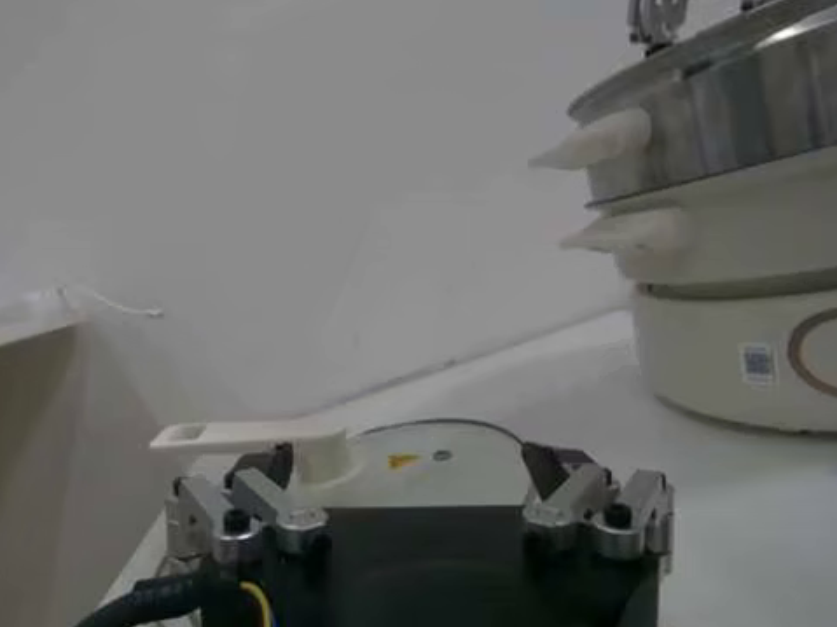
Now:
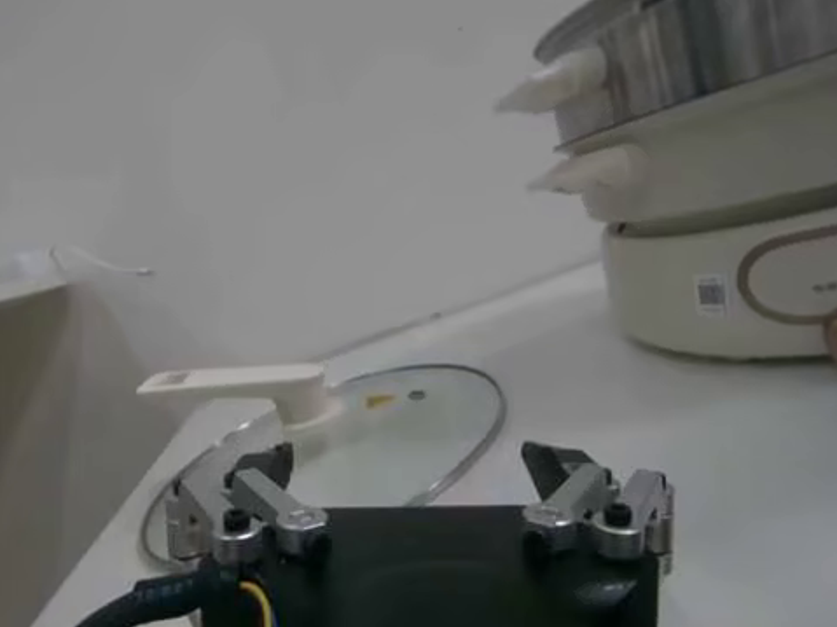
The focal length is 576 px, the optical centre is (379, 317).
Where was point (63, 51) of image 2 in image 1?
[83, 92]
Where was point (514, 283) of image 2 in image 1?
[529, 333]
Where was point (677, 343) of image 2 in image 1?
[718, 410]
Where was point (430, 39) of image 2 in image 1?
[449, 89]
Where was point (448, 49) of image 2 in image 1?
[466, 100]
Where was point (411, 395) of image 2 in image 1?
[436, 455]
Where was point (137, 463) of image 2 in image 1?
[136, 511]
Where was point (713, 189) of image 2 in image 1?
[763, 257]
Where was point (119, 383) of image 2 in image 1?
[122, 427]
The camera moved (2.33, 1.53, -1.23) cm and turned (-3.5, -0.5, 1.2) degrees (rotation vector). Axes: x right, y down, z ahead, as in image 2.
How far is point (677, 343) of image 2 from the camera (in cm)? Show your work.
Same point in image 1: (718, 410)
Lens distortion: small
Without the rotation = (718, 410) rotated by (3.5, 0.5, -1.2) degrees = (724, 367)
Shift in x = 724 - 677 = 47 px
Pixels from centre = 724 - 379 = 345 px
Depth = (focal length * move right - pixels from centre * move ahead) / shift = (576 * 2.33 - 345 * (-1.23)) / 47 = (1342.08 - (-424.35)) / 47 = 1766.43 / 47 = 37.6 cm
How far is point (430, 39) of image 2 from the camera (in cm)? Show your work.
Same point in image 1: (449, 89)
Lens distortion: small
Without the rotation = (449, 89) rotated by (3.5, 0.5, -1.2) degrees = (451, 45)
Shift in x = 451 - 430 = 21 px
Pixels from centre = 451 - 379 = 72 px
Depth = (focal length * move right - pixels from centre * move ahead) / shift = (576 * 2.33 - 72 * (-1.23)) / 21 = (1342.08 - (-88.56)) / 21 = 1430.64 / 21 = 68.1 cm
